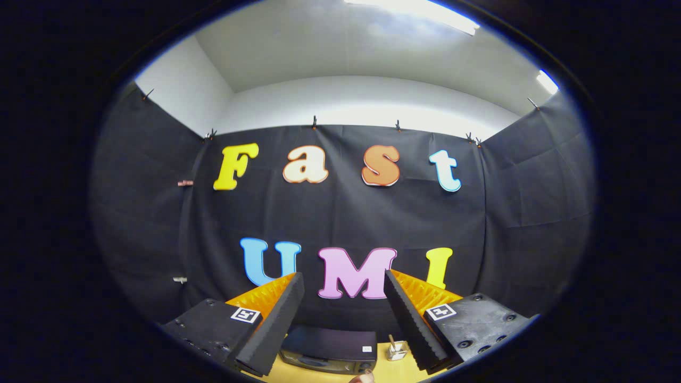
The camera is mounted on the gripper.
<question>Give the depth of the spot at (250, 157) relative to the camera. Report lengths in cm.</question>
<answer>The spot at (250, 157) has a depth from the camera of 91.2 centimeters.</answer>
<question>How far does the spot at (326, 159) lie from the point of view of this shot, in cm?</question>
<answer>The distance between the lens and the spot at (326, 159) is 88.9 centimeters.</answer>
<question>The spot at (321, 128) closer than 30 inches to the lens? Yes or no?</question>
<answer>no</answer>
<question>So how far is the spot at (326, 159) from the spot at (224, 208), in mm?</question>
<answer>Going straight from the spot at (326, 159) to the spot at (224, 208) covers 688 millimeters.</answer>
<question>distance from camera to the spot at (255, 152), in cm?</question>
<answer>Relative to the camera, the spot at (255, 152) sits at a depth of 90.8 centimeters.</answer>
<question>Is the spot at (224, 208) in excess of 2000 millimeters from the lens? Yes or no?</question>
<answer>no</answer>
